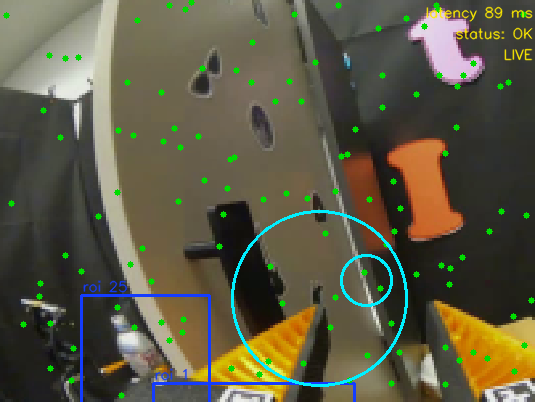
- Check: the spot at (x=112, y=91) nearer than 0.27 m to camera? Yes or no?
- yes
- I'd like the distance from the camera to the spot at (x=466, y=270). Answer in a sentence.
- Looking through the camera, the spot at (x=466, y=270) is about 0.745 m away.
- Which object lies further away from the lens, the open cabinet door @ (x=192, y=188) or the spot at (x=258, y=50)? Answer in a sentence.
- In this photo, of the open cabinet door @ (x=192, y=188) and the spot at (x=258, y=50), the more distant one is the spot at (x=258, y=50).
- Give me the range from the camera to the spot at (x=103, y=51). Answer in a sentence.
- The camera sees the spot at (x=103, y=51) at a depth of 0.132 m.
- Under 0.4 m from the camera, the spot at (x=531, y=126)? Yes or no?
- no
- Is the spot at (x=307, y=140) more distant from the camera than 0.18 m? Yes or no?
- yes
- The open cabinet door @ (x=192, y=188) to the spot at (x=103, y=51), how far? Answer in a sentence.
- In the real scene, the open cabinet door @ (x=192, y=188) and the spot at (x=103, y=51) are separated by 0.090 m, point to point.
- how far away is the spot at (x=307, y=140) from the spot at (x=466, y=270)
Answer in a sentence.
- Going straight from the spot at (x=466, y=270) to the spot at (x=307, y=140) covers 0.662 m.
